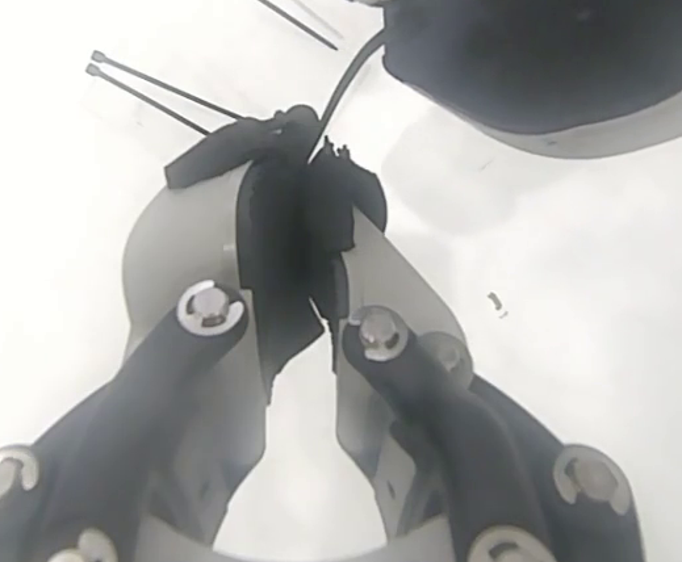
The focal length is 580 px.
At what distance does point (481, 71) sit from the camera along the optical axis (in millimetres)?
84

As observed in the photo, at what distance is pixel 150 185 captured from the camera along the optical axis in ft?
0.940

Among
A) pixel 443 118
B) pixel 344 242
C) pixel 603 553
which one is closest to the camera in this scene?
pixel 603 553

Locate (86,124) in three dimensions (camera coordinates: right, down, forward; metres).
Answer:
(-0.134, -0.084, 0.287)

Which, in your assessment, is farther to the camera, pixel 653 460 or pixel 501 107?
pixel 653 460

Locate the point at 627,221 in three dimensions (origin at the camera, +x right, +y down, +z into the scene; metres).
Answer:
(0.125, -0.030, 0.263)

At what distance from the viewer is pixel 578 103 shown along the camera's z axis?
0.083m

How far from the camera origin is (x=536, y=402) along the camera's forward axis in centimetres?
27.5

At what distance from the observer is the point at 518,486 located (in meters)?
0.076

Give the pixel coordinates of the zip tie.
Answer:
(339,99)

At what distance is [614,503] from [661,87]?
0.180 feet

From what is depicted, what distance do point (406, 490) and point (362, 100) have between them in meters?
0.216

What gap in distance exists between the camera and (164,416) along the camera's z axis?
8.1 centimetres

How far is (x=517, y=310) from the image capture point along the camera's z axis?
27.2 centimetres

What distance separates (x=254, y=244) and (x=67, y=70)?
24.2 centimetres

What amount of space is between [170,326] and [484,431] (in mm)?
48

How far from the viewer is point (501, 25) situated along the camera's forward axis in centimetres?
8.3

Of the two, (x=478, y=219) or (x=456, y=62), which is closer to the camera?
(x=456, y=62)
